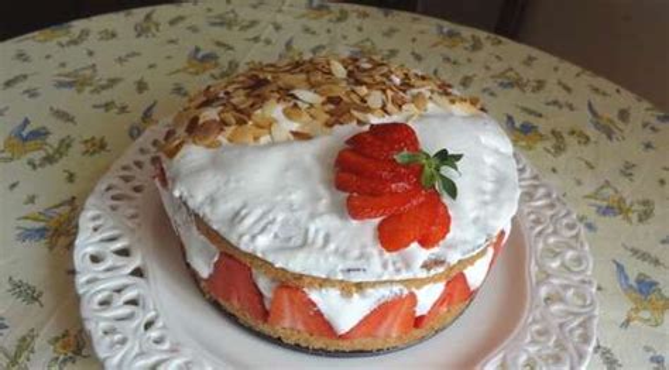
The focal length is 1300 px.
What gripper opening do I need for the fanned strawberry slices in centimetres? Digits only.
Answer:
6.8
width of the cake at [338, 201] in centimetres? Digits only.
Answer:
21.7
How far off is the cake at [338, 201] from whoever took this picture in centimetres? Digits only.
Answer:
77.7
